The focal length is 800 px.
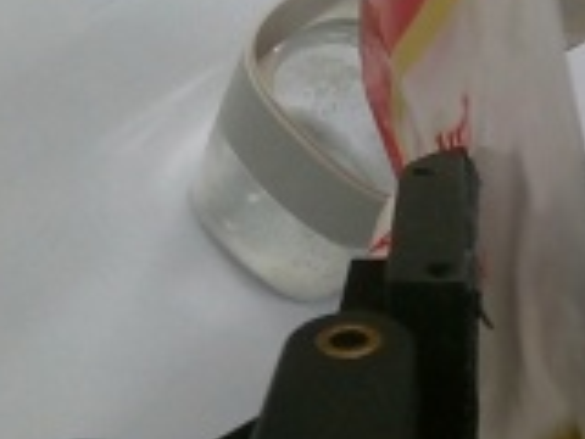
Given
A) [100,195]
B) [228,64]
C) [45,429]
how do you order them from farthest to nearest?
[228,64] > [100,195] > [45,429]

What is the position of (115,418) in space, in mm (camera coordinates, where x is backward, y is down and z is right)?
(-281, 66, -57)

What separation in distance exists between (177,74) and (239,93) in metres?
0.110

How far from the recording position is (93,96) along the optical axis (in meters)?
0.321

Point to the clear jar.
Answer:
(287, 162)

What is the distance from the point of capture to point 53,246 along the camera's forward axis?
11.67 inches

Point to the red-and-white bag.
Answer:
[480, 137]

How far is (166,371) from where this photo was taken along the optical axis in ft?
0.950

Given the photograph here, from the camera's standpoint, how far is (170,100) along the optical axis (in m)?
0.328

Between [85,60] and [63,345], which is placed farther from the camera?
[85,60]

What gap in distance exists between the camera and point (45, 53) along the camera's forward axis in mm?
322

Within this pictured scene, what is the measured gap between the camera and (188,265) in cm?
30.5

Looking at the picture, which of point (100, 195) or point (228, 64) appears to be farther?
point (228, 64)

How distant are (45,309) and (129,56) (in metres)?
0.105

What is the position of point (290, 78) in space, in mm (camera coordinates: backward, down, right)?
(-262, -46, 0)

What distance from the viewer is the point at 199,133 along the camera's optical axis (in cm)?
32.6

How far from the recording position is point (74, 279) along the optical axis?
0.964ft

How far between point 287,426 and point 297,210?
180mm

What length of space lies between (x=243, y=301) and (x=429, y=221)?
0.220 metres
